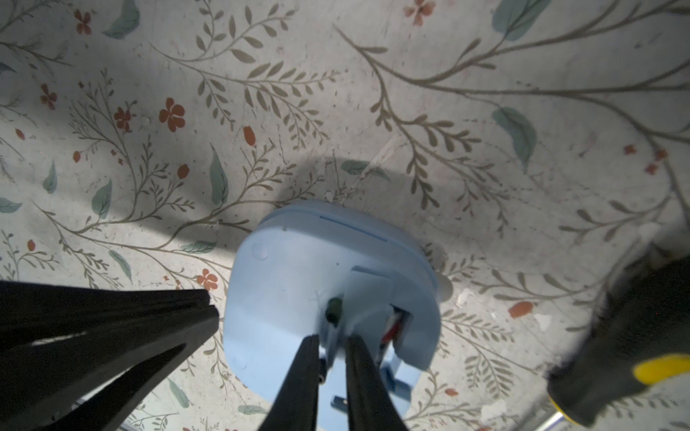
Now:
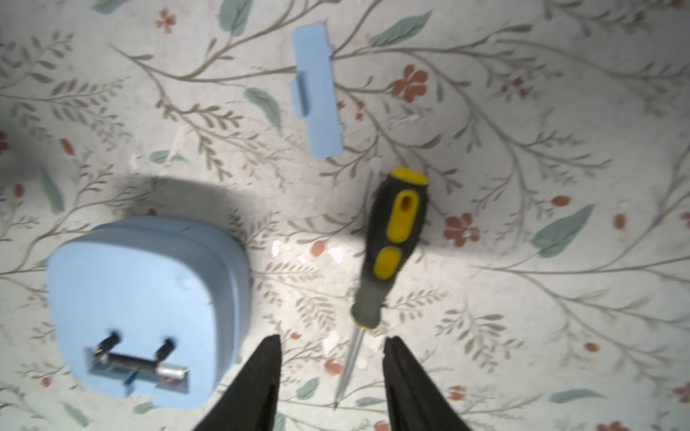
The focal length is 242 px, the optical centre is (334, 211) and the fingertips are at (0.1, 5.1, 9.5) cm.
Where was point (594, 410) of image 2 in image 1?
out of view
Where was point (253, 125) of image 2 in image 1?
[491, 152]
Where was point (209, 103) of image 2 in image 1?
[441, 117]
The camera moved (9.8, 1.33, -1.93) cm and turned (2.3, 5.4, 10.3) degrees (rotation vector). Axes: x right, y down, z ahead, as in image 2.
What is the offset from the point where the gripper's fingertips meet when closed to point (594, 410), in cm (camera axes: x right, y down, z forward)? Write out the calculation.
Match in image 1: out of view, so can't triangulate
Depth by eye ≈ 15.5 cm
Right of the camera ≈ 16.7 cm
Down from the camera ≈ 11.9 cm
Offset = (right, down, depth) - fingertips = (16.7, 11.9, 15.5) - (0.1, 5.1, 9.5) = (16.6, 6.8, 6.0) cm
If I closed now, would that point be between the fingertips? no
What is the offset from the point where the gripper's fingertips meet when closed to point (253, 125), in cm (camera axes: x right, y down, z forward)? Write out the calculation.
Match in image 1: (491, 152)
Lens distortion: small
Corrected for the turn = (491, 152) rotated by (-2.3, -5.4, -10.3) degrees = (448, 142)
Disparity in x = 448 - 253 = 195 px
Pixels from centre = 448 - 334 = 114 px
Depth = (focal length · move right - pixels from centre · move ahead) / disparity = (242 · 9.8 - 114 · (-1.93)) / 195 = (2371.6 - (-220.02)) / 195 = 2591.62 / 195 = 13.3 cm
Right of the camera ≈ -4.5 cm
Down from the camera ≈ -4.4 cm
Offset = (right, down, depth) - fingertips = (-4.5, -4.4, 13.3) - (0.1, 5.1, 9.5) = (-4.6, -9.5, 3.8) cm
If I closed now, would that point be between the fingertips? no
